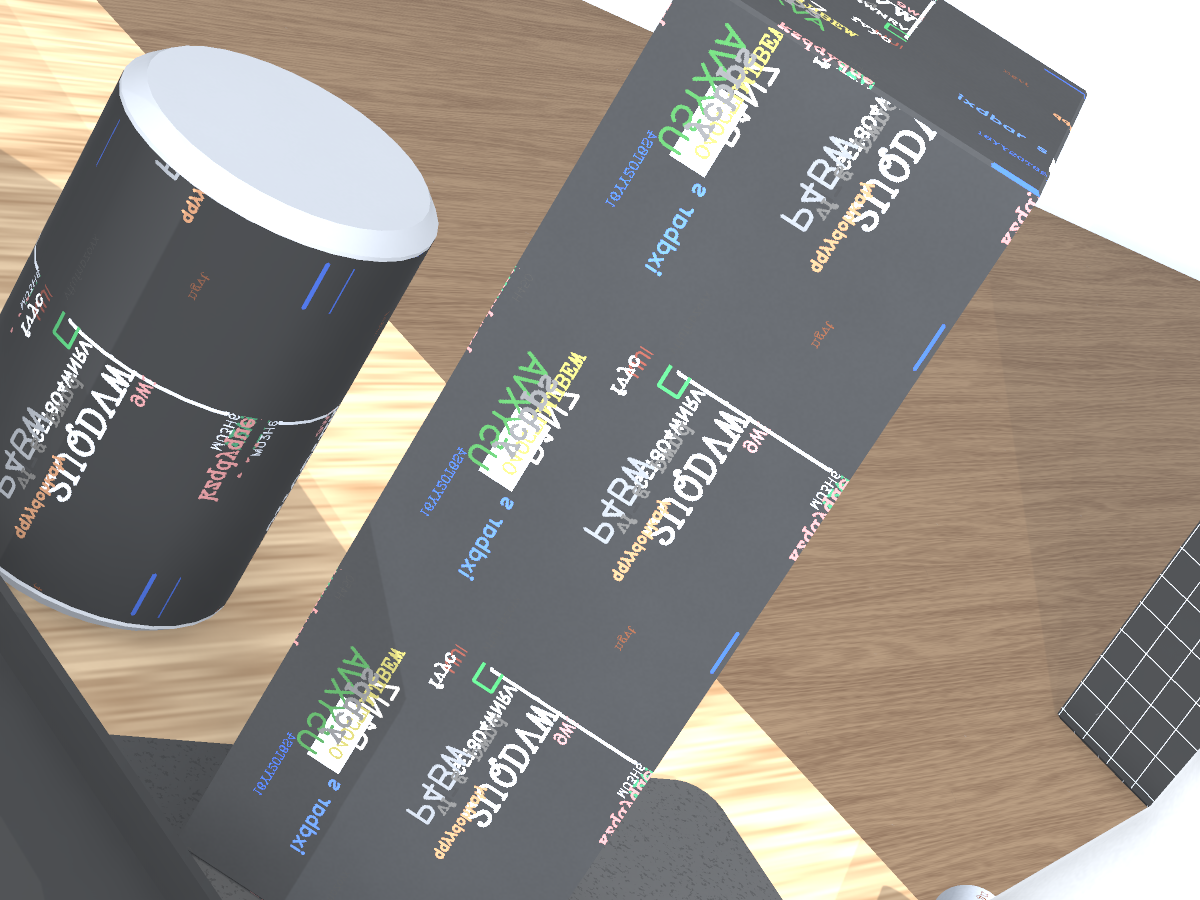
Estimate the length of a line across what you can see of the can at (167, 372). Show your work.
Actual span ≈ 12.7 cm
Edge pixels: (48, 606), (315, 84)
Span in pixels = √((315 − 48)² + (606 − 84)²) = 586 px
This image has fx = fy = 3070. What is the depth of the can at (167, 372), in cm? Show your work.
Distance = focal length × actual span / span in pixels = 3070 × 12.7 / 586 = 66.5 cm
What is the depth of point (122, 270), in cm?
62.8
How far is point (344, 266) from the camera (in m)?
0.63
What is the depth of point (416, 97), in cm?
355.7
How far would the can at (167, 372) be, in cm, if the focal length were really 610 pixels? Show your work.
Distance = focal length × actual span / span in pixels = 610 × 12.7 / 586 = 13.2 cm
